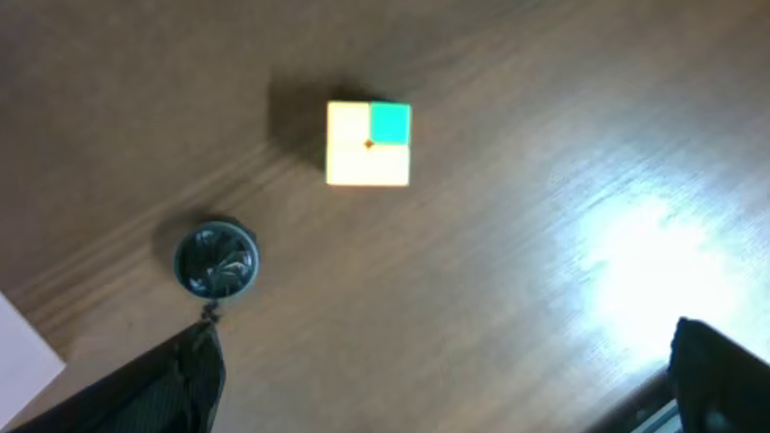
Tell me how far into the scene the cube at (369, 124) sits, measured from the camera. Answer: ~30.6 cm.
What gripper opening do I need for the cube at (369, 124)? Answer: ~4.9 cm.
